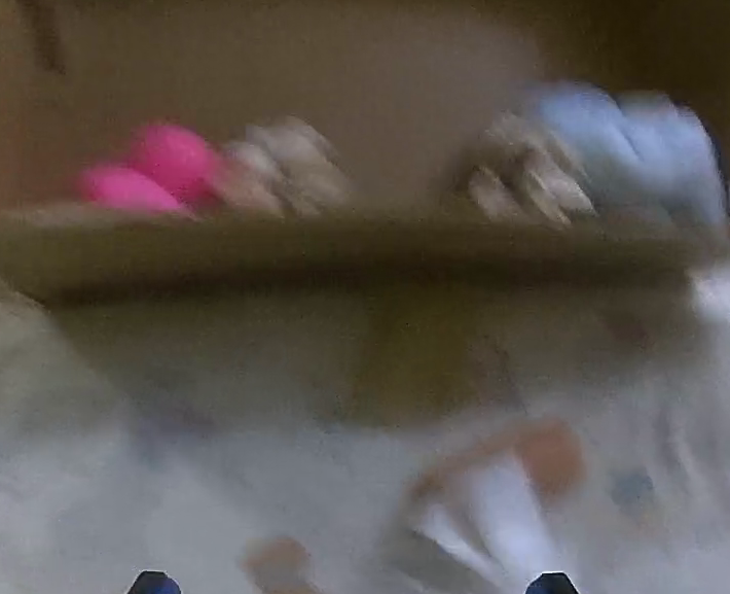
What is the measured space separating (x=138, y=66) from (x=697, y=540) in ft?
0.91

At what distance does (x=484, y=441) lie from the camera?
202 mm

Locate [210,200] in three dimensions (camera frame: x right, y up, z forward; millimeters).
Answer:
(-49, 32, 199)

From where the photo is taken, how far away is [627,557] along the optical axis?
0.610 feet

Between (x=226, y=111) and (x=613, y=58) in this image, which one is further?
(x=613, y=58)

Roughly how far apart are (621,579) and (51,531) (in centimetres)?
17.8

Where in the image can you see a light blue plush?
(629, 152)

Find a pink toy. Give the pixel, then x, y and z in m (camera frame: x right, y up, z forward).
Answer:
(151, 183), at (-0.066, 0.037, 0.189)

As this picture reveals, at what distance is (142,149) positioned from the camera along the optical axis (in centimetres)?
19.3

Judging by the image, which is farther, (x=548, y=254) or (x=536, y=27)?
(x=536, y=27)

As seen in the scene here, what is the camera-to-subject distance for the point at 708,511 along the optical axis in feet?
0.66

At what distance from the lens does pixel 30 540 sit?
150mm

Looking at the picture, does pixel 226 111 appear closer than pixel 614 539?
No

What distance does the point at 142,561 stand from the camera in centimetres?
15.8

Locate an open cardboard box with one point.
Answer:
[341, 250]

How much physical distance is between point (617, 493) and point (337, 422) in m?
0.10

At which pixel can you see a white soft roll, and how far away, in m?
(511, 513), 0.164 m

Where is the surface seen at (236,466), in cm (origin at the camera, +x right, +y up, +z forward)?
(-3.8, -4.9, 18.0)

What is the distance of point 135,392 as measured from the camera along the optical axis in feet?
0.59

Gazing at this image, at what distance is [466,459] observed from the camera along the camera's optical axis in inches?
7.77

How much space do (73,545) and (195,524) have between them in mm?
36
